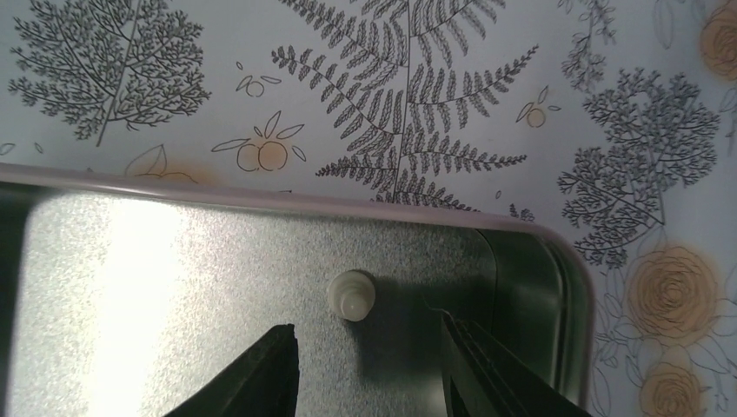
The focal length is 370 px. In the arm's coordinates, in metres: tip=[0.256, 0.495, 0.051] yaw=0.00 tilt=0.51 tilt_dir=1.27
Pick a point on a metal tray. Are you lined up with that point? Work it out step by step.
Metal tray: pixel (152, 281)
Spot straight below the gripper: (365, 318)
Gap right in the picture ≈ -0.070 m
Gap up in the picture ≈ 0.013 m
Picture right, in the arm's axes = (cos(yaw), sin(yaw)) = (cos(0.00), sin(0.00)) = (1.000, 0.000)
Picture up, in the arm's axes = (-sin(yaw), cos(yaw)) = (0.000, 1.000)
Move = gap right × picture right + gap up × picture up = -0.070 × (1.000, 0.000) + 0.013 × (0.000, 1.000) = (-0.070, 0.013) m
Target = tip + move = (0.256, 0.495) + (-0.070, 0.013) = (0.186, 0.508) m
Length of the move = √((-0.070)² + 0.013²) = 0.071 m
Lined up (within 0.02 m)? 0.071 ≥ 0.02, so no
